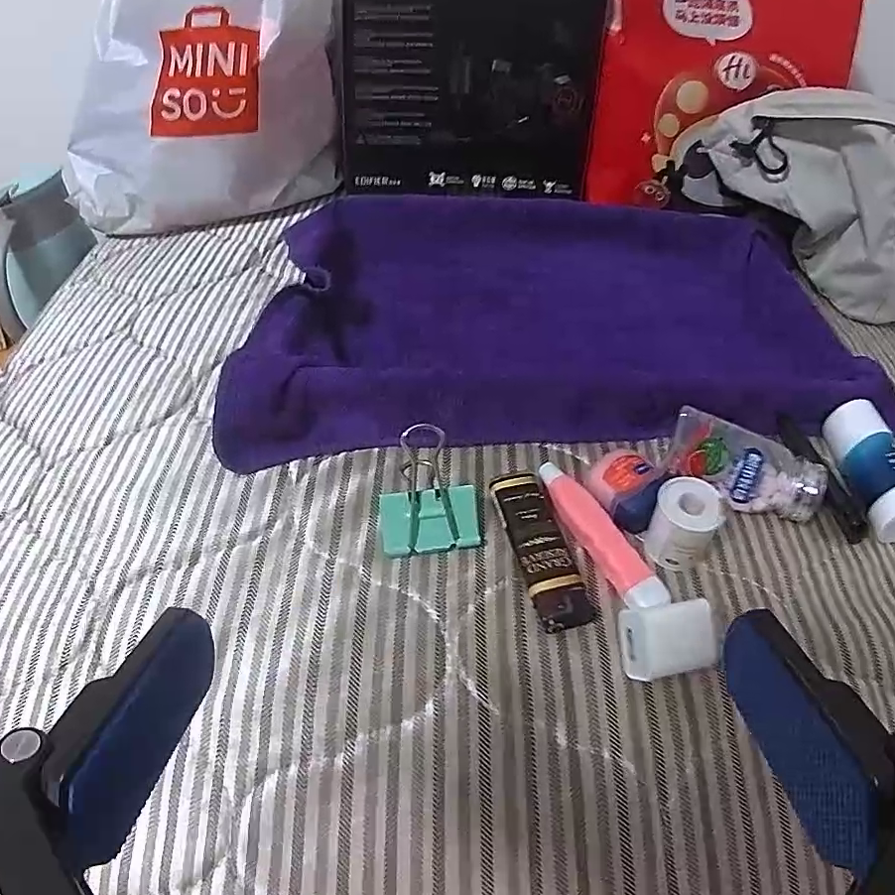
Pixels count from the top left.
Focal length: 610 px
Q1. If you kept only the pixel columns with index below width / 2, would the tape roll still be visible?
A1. no

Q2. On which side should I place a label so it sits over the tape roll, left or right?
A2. right

